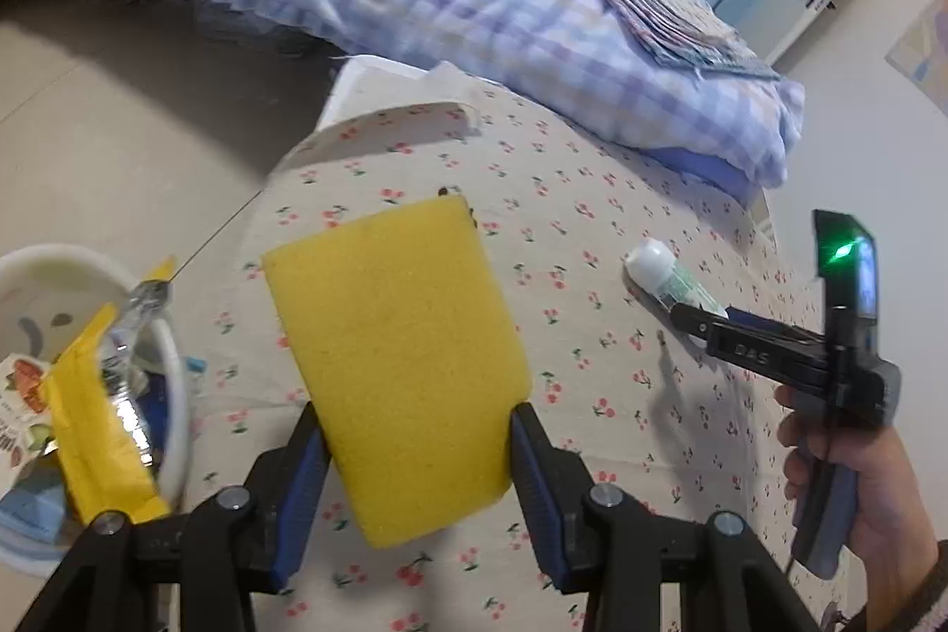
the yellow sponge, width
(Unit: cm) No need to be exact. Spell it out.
Six centimetres.

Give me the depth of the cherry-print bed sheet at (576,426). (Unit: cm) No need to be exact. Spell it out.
Twenty-four centimetres.

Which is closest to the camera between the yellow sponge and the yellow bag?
The yellow sponge.

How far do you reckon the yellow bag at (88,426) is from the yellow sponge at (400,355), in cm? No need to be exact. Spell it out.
Sixteen centimetres.

